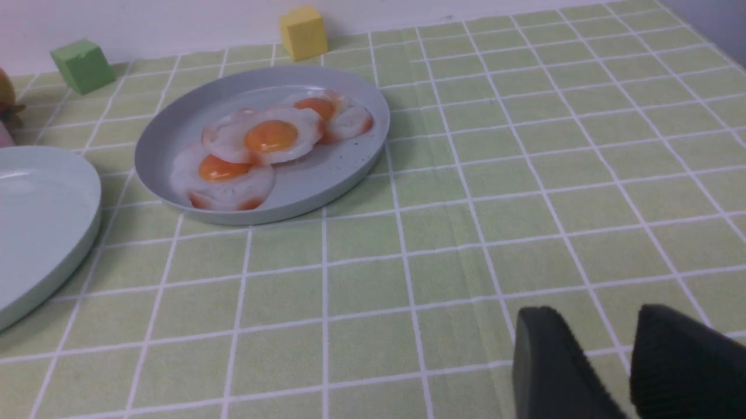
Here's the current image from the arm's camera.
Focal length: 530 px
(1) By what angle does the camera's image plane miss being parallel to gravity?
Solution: around 42°
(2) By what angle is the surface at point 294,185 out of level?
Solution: around 1°
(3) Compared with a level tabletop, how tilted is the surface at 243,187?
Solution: around 3°
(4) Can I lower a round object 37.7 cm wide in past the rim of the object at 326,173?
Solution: no
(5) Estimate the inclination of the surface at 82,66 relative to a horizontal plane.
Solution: around 89°
